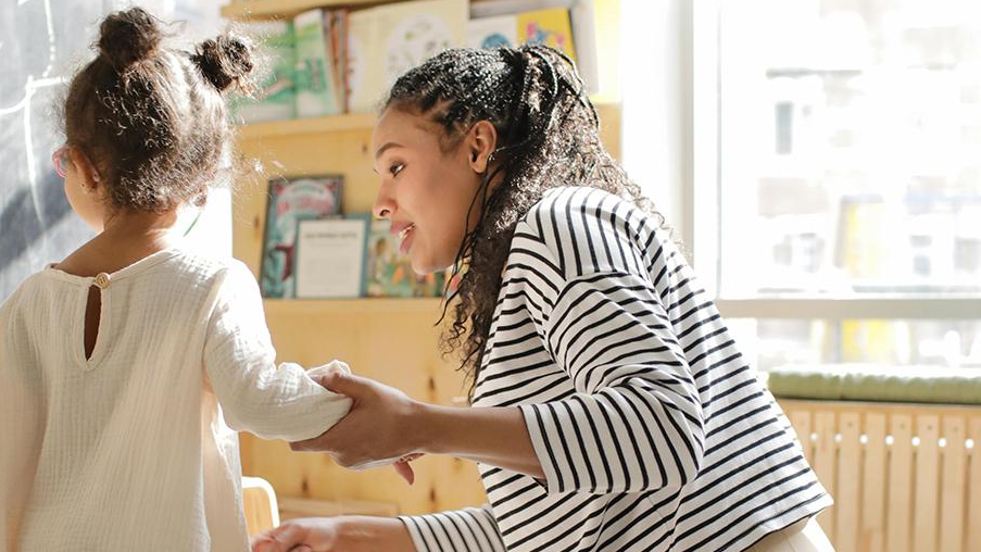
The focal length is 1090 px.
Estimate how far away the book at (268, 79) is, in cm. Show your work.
Opposite edges: (261, 21), (263, 121)
Physical size ≈ 25.0 cm
Apparent size = √((263 - 261)² + (121 - 21)²) = 100 px
Depth = focal length × physical size / apparent size = 1090 × 25.0 / 100 = 272.5 cm
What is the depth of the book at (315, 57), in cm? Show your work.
Opposite edges: (308, 11), (318, 117)
Physical size ≈ 25.7 cm
Apparent size = √((318 - 308)² + (117 - 11)²) = 106 px
Depth = focal length × physical size / apparent size = 1090 × 25.7 / 106 = 264.3 cm
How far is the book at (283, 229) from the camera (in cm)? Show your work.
Opposite edges: (303, 175), (292, 297)
Physical size ≈ 30.9 cm
Apparent size = √((303 - 292)² + (297 - 175)²) = 122 px
Depth = focal length × physical size / apparent size = 1090 × 30.9 / 122 = 276.1 cm
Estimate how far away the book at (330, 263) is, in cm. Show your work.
Opposite edges: (332, 218), (332, 298)
Physical size ≈ 19.6 cm
Apparent size = 298 - 218 = 80 px
Depth = focal length × physical size / apparent size = 1090 × 19.6 / 80 = 267.1 cm
